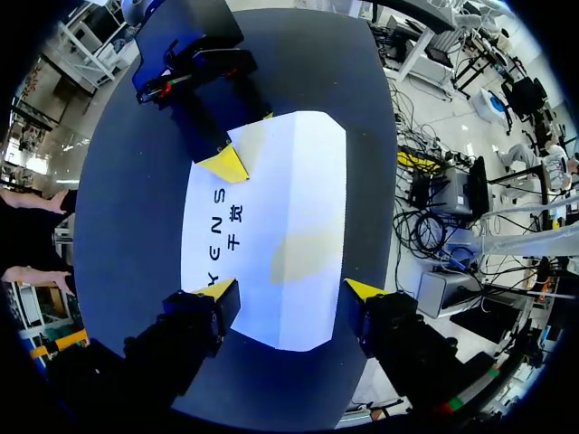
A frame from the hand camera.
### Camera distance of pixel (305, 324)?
11.7 cm

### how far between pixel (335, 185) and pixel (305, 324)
10.2 cm

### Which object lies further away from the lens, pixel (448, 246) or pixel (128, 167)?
pixel (448, 246)

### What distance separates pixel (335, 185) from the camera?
13.6 cm

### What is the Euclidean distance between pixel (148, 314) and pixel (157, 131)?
31.2 cm

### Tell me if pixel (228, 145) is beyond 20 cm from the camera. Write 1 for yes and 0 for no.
0

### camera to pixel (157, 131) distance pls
24.9 cm

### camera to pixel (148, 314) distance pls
21.9 cm

